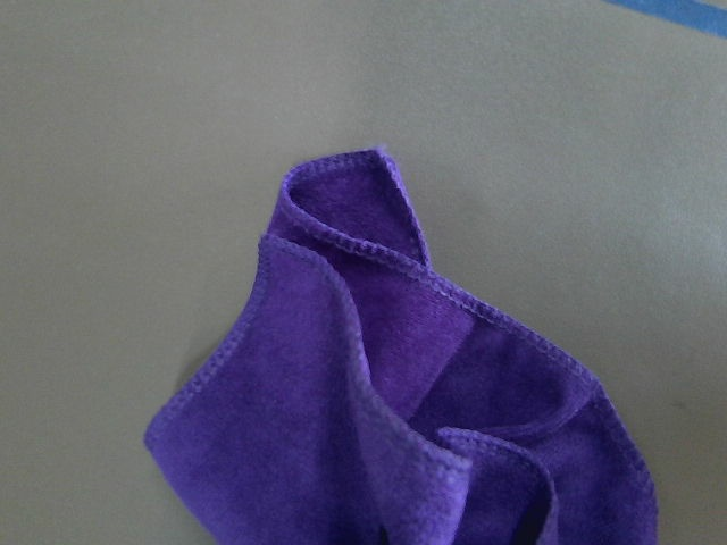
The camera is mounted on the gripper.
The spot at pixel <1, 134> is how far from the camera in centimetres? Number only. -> 19.8
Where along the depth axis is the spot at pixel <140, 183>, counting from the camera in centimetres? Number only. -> 19.7
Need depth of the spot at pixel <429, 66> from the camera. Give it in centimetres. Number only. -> 19.4
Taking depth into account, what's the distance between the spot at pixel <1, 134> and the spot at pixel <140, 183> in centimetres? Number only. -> 5.7
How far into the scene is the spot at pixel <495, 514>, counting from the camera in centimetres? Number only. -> 17.1
